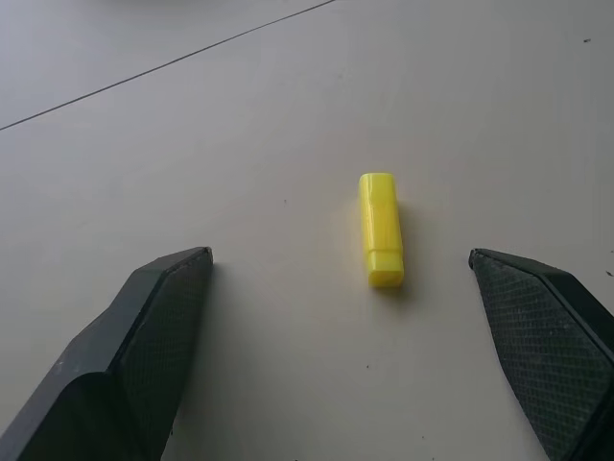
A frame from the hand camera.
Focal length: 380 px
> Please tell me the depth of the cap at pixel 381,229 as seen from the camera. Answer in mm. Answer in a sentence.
The cap at pixel 381,229 sits 95 mm from the camera.
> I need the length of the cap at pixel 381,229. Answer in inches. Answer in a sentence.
Measured along its longest side, the cap at pixel 381,229 is about 1.2 in.
